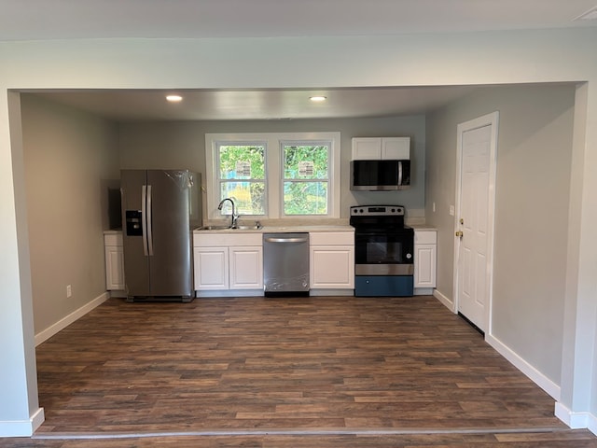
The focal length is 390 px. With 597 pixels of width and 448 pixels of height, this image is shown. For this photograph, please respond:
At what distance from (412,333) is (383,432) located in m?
1.57

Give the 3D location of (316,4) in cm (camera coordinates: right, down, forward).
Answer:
(8, -100, 179)

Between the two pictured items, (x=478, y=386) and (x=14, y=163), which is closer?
(x=14, y=163)

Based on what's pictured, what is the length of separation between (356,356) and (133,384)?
67.2 inches

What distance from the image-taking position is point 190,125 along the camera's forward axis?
5.30 meters

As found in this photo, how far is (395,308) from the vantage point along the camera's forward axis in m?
4.45

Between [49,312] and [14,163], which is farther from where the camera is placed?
[49,312]

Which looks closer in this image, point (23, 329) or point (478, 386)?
point (23, 329)

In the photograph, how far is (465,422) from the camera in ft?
7.64

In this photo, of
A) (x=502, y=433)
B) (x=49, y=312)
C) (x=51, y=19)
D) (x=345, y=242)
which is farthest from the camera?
(x=345, y=242)

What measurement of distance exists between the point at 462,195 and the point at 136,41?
10.7 feet

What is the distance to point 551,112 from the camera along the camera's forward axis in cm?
257

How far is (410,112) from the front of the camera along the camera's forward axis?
4.86 metres

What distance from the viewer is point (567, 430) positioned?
2264mm

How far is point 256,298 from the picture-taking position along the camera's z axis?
493cm

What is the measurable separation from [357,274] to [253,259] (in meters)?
1.31

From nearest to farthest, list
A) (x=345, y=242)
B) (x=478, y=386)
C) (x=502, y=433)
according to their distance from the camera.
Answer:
(x=502, y=433)
(x=478, y=386)
(x=345, y=242)

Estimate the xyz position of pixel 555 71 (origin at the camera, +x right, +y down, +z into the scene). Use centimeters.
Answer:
(138, -82, 212)

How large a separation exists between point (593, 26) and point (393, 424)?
2448mm

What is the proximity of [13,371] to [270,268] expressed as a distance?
9.63ft

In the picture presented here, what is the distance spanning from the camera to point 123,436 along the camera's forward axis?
223 cm

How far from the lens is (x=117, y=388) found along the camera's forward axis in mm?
2750

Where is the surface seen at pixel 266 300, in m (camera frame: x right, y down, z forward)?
(-0.40, 0.94, 4.84)
